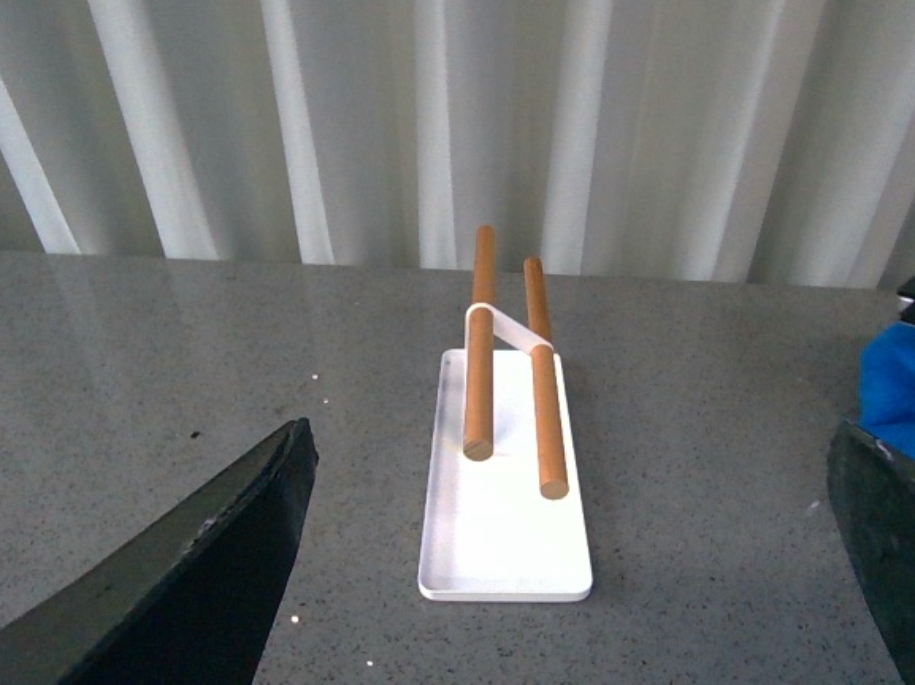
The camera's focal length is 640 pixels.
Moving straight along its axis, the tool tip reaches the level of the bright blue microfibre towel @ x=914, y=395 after 25.4 centimetres.
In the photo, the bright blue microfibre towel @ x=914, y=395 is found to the right of the gripper.
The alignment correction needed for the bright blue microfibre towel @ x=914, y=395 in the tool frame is 26.0 centimetres right and 18.4 centimetres down.
